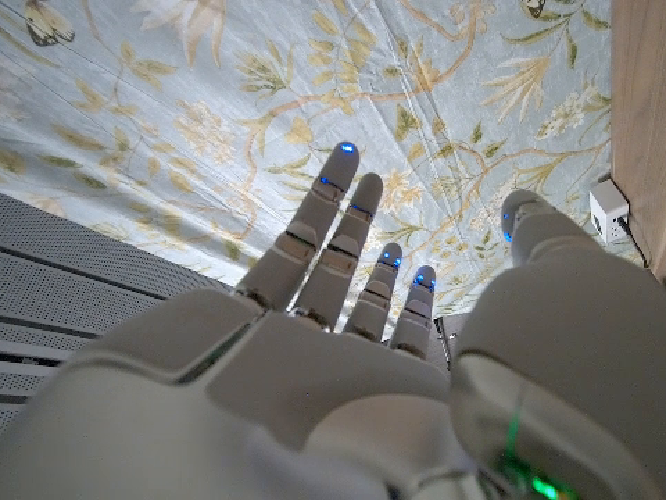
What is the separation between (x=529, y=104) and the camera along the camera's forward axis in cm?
45.3

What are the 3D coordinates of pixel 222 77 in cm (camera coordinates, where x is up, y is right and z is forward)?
(19.9, -13.3, 42.1)

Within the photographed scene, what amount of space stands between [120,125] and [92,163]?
0.08m

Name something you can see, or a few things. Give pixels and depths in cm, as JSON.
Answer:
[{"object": "white box", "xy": [608, 213], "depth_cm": 56.8}]

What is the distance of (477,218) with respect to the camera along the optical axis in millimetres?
650

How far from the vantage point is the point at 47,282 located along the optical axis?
1.20 m

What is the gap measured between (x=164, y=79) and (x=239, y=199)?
19.2 cm

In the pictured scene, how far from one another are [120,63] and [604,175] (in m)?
0.84

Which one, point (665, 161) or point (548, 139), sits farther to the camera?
point (548, 139)

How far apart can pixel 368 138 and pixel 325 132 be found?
2.64 inches

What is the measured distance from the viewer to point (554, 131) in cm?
49.1

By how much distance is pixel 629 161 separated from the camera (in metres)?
0.48

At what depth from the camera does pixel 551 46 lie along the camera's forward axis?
1.285 ft

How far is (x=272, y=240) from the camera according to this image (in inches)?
25.90

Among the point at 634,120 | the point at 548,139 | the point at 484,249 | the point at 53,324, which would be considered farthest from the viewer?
the point at 53,324

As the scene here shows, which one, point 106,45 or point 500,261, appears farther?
point 500,261

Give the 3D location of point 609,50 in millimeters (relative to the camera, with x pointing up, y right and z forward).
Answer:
(267, 400, 397)

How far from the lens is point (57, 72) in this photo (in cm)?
41.8
